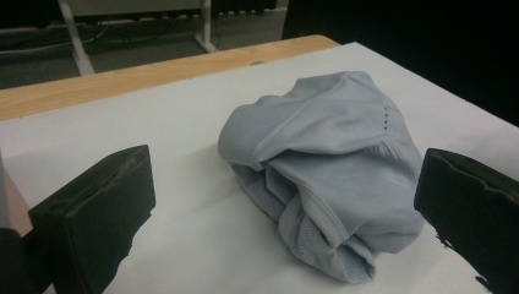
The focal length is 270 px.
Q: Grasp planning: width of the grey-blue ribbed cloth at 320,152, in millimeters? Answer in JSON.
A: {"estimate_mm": 138}
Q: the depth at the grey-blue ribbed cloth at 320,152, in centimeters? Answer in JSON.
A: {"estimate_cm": 18.1}
